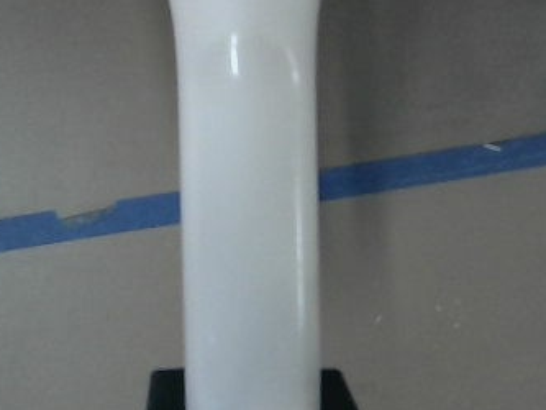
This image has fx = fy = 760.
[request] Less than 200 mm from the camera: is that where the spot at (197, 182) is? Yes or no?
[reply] yes
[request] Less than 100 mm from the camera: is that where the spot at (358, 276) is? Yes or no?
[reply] no
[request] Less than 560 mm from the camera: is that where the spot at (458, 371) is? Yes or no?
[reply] yes
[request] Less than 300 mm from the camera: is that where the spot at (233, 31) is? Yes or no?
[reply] yes
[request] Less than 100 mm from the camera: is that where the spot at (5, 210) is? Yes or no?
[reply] no
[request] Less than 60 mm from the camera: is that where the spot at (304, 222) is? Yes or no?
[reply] no
